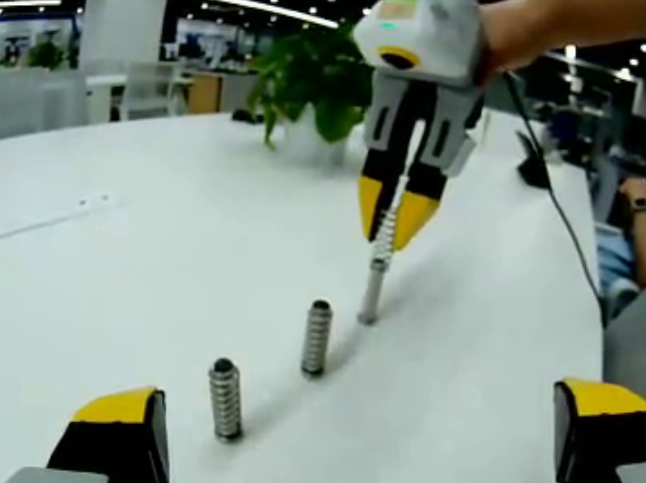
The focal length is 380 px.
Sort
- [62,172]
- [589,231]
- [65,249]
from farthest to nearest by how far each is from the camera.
[589,231] > [62,172] > [65,249]

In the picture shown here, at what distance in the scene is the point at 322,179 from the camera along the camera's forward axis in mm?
681

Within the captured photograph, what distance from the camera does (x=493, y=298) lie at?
37.5 cm

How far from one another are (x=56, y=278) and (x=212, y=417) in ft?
0.710

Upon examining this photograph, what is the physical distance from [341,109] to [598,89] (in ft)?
18.204

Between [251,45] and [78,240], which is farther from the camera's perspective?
[251,45]

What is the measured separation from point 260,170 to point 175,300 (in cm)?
41.4

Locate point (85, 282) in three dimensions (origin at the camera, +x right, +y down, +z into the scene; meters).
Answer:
(-0.222, 0.041, 0.307)

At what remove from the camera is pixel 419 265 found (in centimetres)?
42.6

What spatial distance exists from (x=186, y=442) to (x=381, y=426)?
0.120 metres

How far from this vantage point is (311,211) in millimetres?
535

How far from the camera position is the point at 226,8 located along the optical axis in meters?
5.420

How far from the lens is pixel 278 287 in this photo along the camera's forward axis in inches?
13.94

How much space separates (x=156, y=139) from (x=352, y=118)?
1.548 feet

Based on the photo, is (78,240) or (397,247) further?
(78,240)

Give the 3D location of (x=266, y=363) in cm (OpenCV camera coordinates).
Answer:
(-4.2, 8.8, 26.4)

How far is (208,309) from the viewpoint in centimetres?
31.0

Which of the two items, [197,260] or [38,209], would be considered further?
[38,209]

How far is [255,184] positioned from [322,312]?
415 millimetres

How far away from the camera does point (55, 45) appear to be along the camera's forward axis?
7.271 feet

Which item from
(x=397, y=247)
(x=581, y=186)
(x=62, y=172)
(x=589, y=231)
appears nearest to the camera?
(x=397, y=247)

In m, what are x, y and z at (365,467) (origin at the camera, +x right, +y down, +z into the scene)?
(0.022, 0.131, 0.192)

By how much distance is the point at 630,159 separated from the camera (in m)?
2.282
